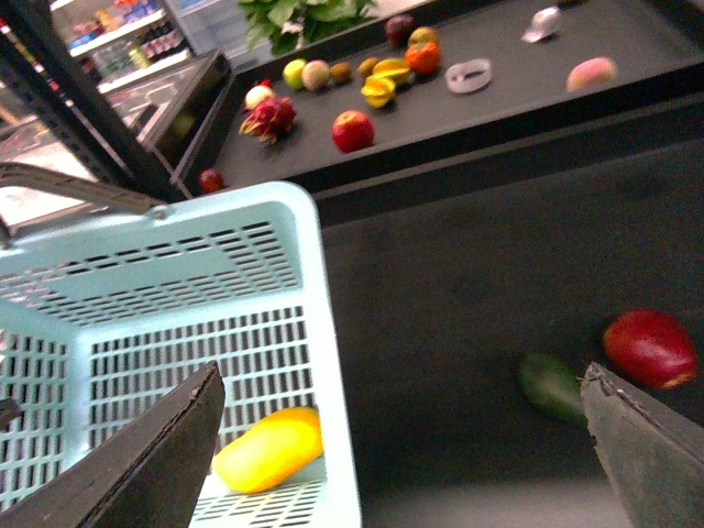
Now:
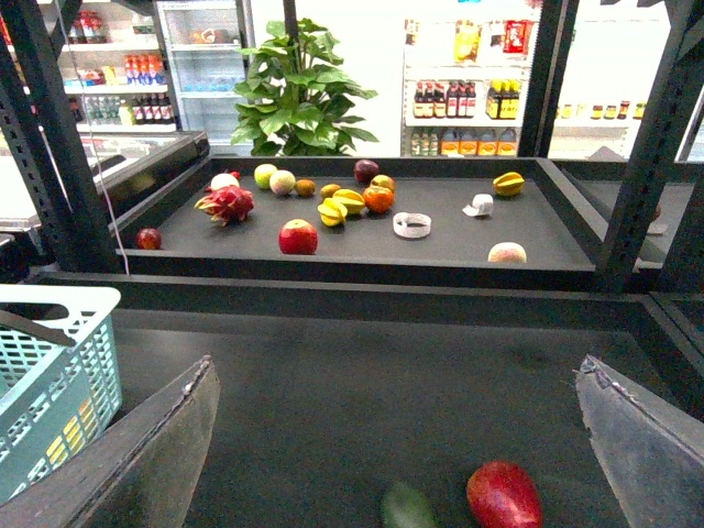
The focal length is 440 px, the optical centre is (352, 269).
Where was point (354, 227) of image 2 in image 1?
[407, 99]
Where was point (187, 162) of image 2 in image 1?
[215, 87]
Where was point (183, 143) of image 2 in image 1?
[204, 68]
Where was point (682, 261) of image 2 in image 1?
out of view
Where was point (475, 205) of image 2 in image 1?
[537, 26]
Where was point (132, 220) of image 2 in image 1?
[189, 166]
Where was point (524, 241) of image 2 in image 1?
[608, 51]
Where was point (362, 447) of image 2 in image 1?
[481, 325]
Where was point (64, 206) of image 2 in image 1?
[126, 177]
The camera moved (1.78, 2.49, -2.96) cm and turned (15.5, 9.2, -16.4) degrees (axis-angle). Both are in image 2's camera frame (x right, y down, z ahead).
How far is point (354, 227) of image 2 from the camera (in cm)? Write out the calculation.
Same point in image 1: (407, 99)
Lens distortion: small
Without the rotation = (407, 99) rotated by (-15.5, -9.2, 16.4) degrees = (362, 236)
Shift in y = 236 − 227 = 9 px, too small to triangulate
Depth ≈ 118.2 cm
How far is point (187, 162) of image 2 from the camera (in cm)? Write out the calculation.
Same point in image 1: (215, 87)
Lens distortion: small
Without the rotation = (215, 87) rotated by (-15.5, -9.2, 16.4) degrees = (189, 169)
Shift in y = 169 − 162 = 7 px, too small to triangulate
Depth ≈ 147.2 cm
